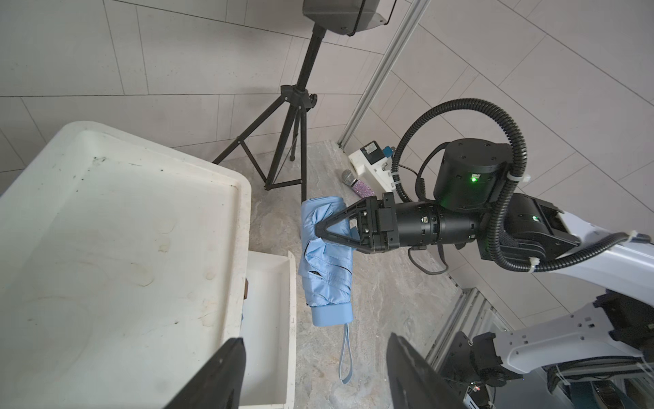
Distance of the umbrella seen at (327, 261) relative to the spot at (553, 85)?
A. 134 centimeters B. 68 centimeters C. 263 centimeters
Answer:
B
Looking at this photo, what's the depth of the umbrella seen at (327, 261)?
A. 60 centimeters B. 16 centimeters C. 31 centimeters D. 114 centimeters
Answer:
C
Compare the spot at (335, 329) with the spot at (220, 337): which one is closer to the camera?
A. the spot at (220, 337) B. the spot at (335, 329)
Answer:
A
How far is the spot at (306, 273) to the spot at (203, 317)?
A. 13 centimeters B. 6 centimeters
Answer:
A
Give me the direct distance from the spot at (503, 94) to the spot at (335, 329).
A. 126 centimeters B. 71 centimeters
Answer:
B
